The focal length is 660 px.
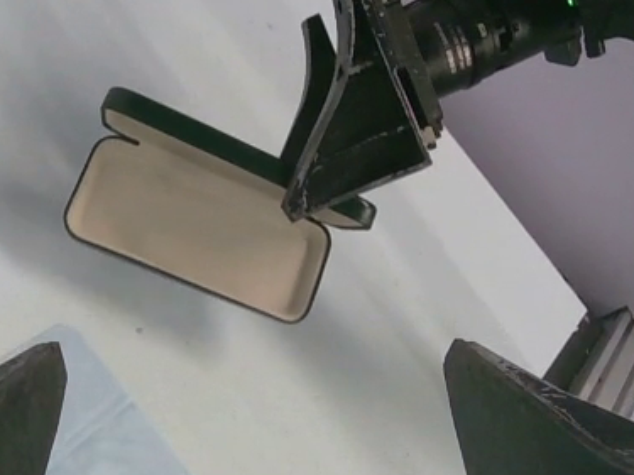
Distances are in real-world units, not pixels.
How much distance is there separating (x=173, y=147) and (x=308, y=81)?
9.7 centimetres

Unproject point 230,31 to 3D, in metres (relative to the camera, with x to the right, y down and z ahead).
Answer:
(-0.088, -0.208, 0.671)

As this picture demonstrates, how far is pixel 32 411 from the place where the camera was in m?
0.123

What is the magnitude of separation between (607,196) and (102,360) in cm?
65.5

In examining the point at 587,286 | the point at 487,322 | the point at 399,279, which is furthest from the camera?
the point at 587,286

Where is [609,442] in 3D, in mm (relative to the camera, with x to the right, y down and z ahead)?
(39, 27, 90)

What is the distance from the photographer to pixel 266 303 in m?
0.425

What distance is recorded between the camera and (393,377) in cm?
55.0

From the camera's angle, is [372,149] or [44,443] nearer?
[44,443]

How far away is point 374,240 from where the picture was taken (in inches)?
24.83

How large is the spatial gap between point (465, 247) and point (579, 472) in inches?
25.21

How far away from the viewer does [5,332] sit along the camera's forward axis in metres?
0.373

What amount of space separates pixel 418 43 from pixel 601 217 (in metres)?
0.560

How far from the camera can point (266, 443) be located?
44.3 centimetres

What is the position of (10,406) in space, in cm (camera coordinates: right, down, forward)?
(-5.5, 3.0, 11.2)

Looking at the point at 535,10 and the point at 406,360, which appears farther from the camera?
the point at 406,360

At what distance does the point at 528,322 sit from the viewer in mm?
715

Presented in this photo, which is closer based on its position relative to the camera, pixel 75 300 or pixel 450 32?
pixel 450 32

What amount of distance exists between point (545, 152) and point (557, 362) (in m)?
0.273

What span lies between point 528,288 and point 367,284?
0.247 metres

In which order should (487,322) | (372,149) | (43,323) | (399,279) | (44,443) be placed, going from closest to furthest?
(44,443) < (372,149) < (43,323) < (399,279) < (487,322)

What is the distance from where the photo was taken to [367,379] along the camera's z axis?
1.743ft

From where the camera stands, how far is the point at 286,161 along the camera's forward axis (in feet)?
1.393
